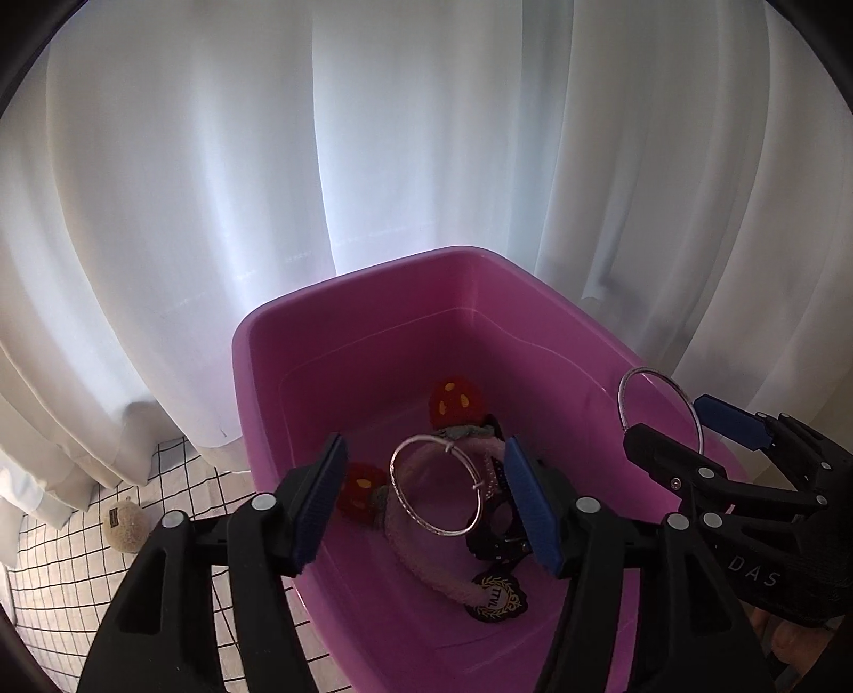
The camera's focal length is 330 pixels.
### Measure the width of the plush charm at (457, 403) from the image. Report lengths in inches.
2.1 inches

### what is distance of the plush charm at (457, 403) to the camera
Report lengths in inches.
It's roughly 12.1 inches from the lens.

